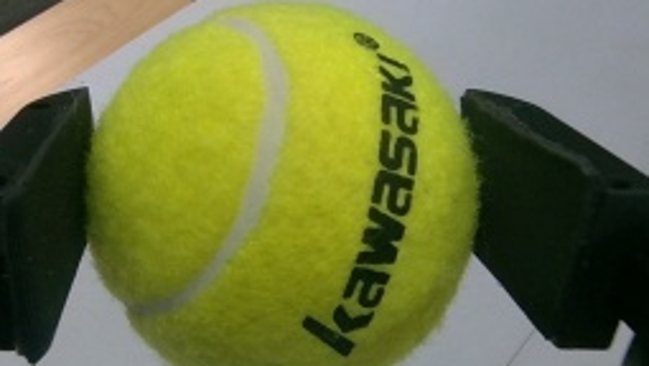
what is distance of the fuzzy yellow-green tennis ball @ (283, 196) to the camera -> ~0.081 metres
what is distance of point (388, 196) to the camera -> ~0.086 metres
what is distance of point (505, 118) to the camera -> ~0.101 metres
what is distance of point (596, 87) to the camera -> ~0.377 metres
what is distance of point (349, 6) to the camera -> ~0.406 metres
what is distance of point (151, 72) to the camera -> ~0.093 metres
